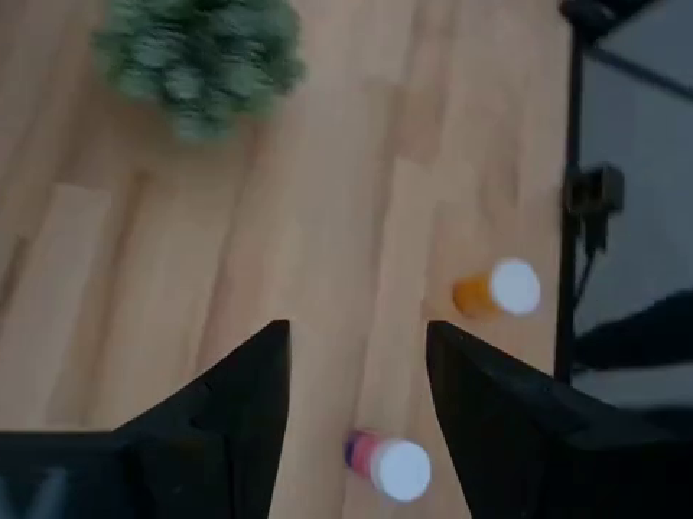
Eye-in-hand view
Estimate the camera's range to point (236,121).
Options: 88 cm | 41 cm
41 cm
I'd like the distance from the camera to point (309,428).
Options: 38 cm | 65 cm
38 cm
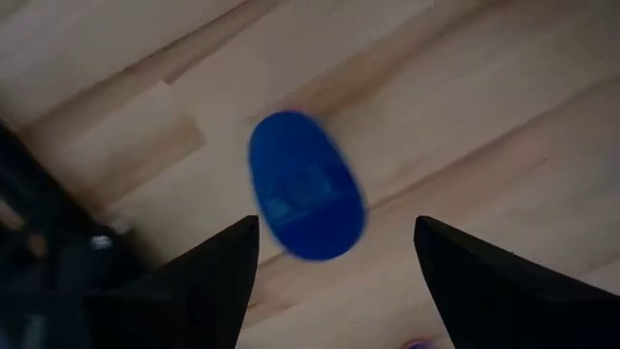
Estimate the camera's range to point (232,65).
Options: 4 cm | 2 cm | 9 cm | 18 cm
18 cm
I'd like the distance from the camera to point (362,58).
Options: 6 cm | 19 cm | 33 cm | 11 cm
19 cm
